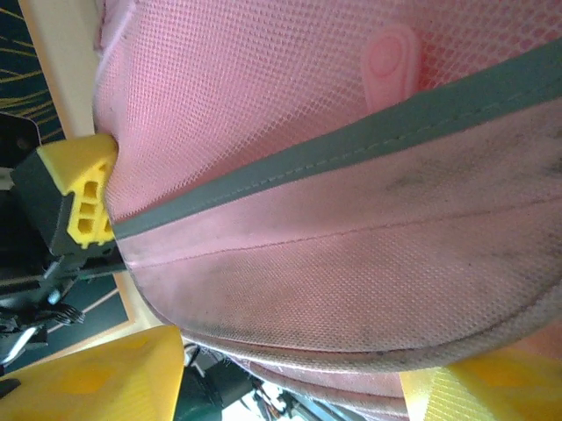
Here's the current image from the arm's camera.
the spot at pixel 204,287 depth estimate ... 0.147 meters
distance from the spot at pixel 204,287 to the spot at pixel 104,318 ... 0.664 meters
the spot at pixel 296,128 depth from viewpoint ... 0.110 meters
the spot at pixel 151,294 distance from viewpoint ... 0.179 meters
nearer to lens (the spot at pixel 151,99 / the spot at pixel 104,318) ... the spot at pixel 151,99
farther item, the spot at pixel 17,193 vs the spot at pixel 360,332 ... the spot at pixel 17,193
